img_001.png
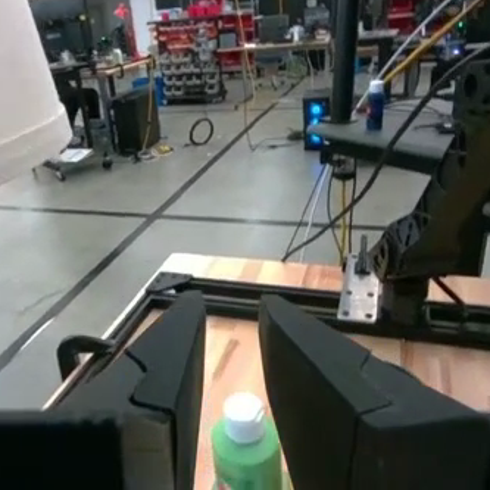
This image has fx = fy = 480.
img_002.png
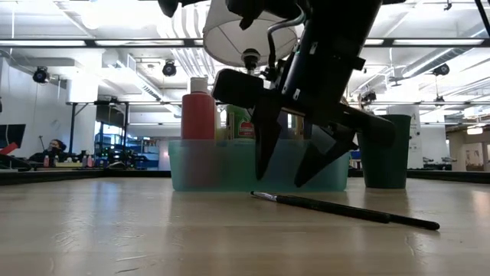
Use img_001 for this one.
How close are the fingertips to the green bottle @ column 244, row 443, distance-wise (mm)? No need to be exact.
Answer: 254 millimetres
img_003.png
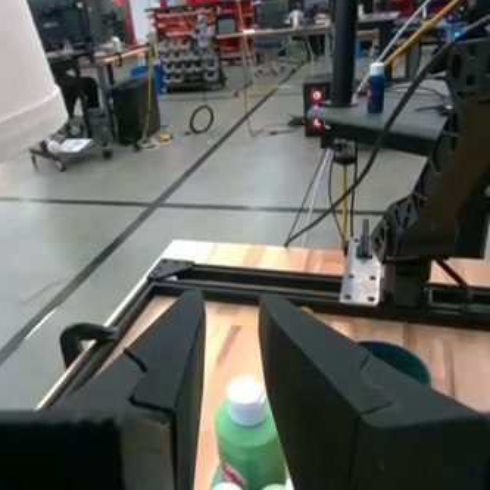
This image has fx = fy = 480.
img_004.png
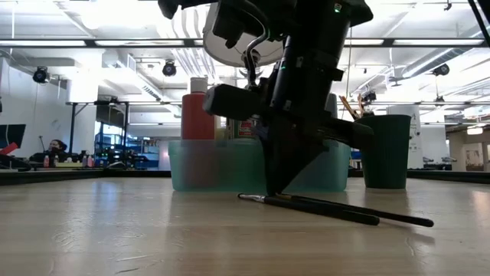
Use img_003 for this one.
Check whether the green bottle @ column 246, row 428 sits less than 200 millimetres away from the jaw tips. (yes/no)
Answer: no
